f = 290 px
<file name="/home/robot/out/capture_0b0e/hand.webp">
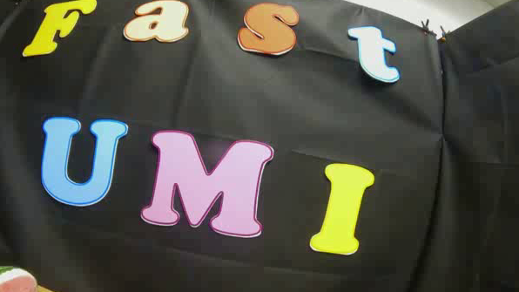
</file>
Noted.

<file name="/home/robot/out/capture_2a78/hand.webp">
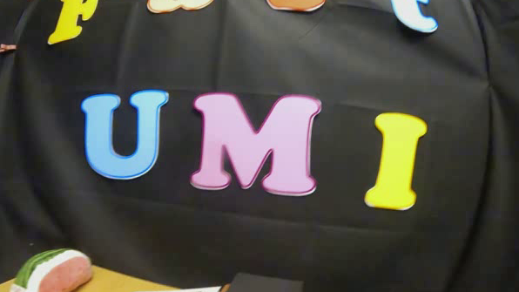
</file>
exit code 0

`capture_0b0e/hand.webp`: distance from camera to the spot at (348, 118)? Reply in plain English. The depth of the spot at (348, 118) is 86 cm.
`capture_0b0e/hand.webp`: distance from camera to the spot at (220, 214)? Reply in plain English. The distance between the camera and the spot at (220, 214) comes out to 76 cm.
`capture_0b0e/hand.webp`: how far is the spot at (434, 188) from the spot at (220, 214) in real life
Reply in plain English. The spot at (220, 214) and the spot at (434, 188) are 72 cm apart.
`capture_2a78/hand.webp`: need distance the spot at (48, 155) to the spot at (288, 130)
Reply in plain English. Taking depth into account, the spot at (48, 155) and the spot at (288, 130) are 82 cm apart.
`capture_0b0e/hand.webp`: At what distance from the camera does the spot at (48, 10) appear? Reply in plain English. From the lens, the spot at (48, 10) is about 87 cm away.
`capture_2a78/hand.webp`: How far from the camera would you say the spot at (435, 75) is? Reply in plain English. The camera is separated from the spot at (435, 75) by 75 cm.
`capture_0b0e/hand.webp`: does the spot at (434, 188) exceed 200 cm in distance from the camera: no
